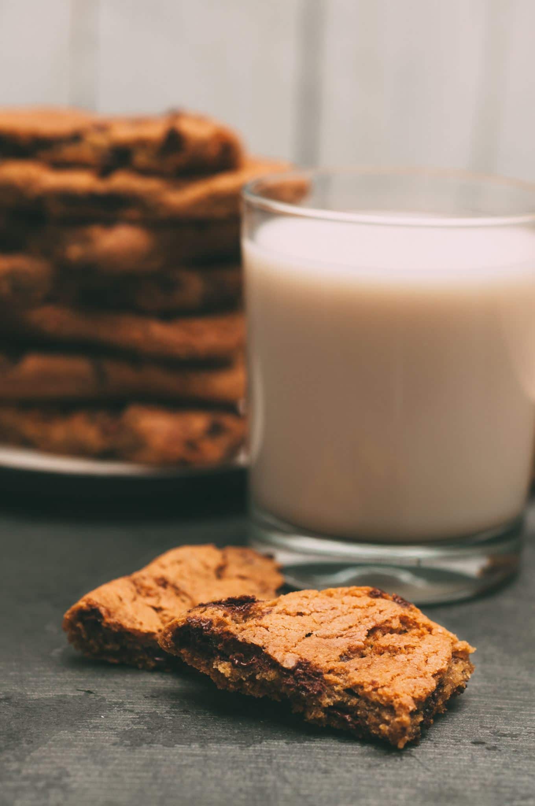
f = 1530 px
Prompt: Along whichever side is longest, how long is the golden brown cookie @ (329, 658)?
Response: about 71 mm

Prompt: Is the glass base nearer to the camera than the golden brown cookie @ (329, 658), or the other way round?
Response: the golden brown cookie

Prompt: Report the longest visible dimension of the glass base.
Response: about 73 mm

